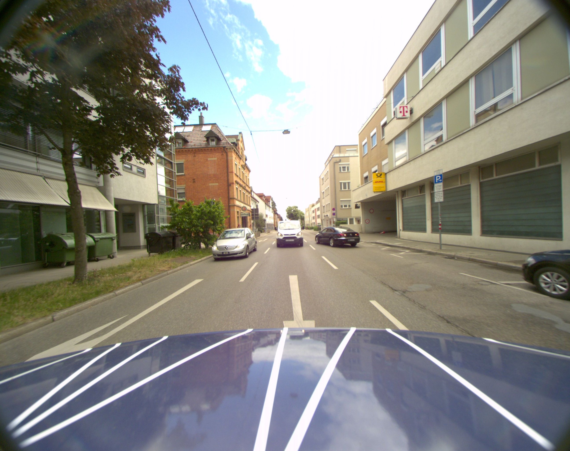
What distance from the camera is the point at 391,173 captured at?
16.3 meters

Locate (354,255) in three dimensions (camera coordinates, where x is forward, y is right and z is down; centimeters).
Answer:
(1098, 373, 150)

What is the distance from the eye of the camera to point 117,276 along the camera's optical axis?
23.2 feet

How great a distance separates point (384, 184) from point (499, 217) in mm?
8641

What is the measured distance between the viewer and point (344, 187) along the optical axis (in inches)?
1397

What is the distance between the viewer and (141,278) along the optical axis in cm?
688

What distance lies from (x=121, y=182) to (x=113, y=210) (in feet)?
10.7

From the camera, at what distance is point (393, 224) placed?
25.7 m

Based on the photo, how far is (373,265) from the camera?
8043 mm

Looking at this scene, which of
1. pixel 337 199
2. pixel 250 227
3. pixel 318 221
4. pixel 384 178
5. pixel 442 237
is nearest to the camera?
pixel 442 237

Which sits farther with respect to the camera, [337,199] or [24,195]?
[337,199]

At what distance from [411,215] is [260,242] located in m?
14.0

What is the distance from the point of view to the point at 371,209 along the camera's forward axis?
25679 mm

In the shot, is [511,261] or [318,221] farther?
[318,221]

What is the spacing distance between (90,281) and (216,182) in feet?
65.0

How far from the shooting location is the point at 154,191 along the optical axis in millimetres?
16268

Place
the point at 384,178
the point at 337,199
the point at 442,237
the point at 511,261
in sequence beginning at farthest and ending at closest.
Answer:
the point at 337,199, the point at 384,178, the point at 442,237, the point at 511,261

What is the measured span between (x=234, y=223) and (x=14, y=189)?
17.8m

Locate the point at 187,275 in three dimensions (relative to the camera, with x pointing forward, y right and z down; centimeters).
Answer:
(773, -383, 184)

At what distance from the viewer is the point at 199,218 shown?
11924 mm

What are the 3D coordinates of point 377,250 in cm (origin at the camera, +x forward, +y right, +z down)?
(1279, 586, 142)

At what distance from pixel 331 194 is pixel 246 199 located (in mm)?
13635

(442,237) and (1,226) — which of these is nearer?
(1,226)
